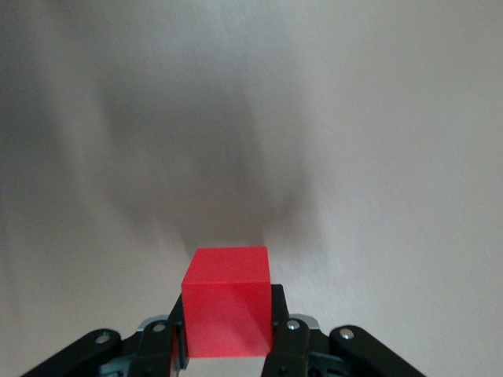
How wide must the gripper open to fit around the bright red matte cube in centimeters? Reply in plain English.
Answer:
A grasp on the bright red matte cube requires a jaw opening of about 3.5 cm.
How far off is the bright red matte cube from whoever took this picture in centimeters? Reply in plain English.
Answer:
The camera's distance to the bright red matte cube comes out to 11.7 cm.
